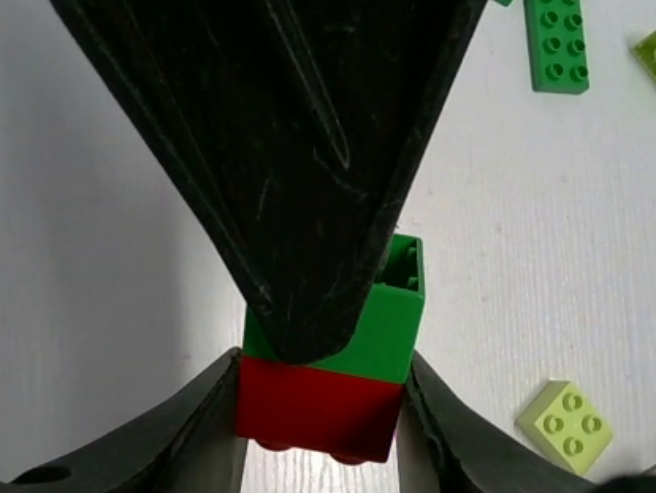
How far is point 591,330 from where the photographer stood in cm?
34.6

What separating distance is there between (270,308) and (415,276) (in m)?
0.03

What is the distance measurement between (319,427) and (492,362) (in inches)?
8.96

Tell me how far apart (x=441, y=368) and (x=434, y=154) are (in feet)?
0.38

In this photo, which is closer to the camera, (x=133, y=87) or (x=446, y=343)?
(x=133, y=87)

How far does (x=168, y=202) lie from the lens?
0.31 metres

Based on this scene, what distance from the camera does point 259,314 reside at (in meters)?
0.10

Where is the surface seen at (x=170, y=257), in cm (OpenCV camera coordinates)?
(-7.5, 0.6, 30.1)

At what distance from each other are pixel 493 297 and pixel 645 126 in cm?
15.4

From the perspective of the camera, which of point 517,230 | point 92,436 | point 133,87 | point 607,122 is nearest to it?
point 133,87

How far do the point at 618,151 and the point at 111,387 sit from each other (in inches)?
12.38

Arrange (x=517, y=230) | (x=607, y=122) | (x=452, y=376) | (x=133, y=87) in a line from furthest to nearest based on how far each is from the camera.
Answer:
1. (x=607, y=122)
2. (x=517, y=230)
3. (x=452, y=376)
4. (x=133, y=87)

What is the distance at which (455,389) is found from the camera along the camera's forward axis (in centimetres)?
32.1

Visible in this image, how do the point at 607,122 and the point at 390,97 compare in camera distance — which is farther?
the point at 607,122

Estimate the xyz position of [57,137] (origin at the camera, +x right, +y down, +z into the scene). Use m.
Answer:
(-0.127, -0.051, 0.300)

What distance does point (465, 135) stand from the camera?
35.1 centimetres

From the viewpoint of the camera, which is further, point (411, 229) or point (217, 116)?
point (411, 229)

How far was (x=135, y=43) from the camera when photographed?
3.33 inches

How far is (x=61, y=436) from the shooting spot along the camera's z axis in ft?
0.90

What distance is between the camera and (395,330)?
0.369 feet

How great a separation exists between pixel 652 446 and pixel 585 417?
2.54 inches

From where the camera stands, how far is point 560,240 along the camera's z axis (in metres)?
0.35

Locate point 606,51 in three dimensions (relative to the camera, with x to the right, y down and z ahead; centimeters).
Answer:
(17.2, -12.0, 38.5)
